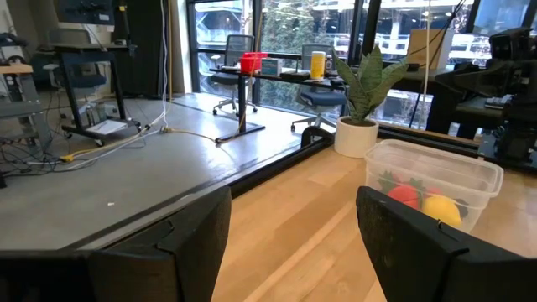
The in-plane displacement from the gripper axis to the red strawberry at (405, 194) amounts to 18.1 cm to the right and 13.1 cm down.
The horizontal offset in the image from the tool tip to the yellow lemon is 21.2 cm to the right.
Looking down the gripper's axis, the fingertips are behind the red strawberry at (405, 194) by 24.7 cm.
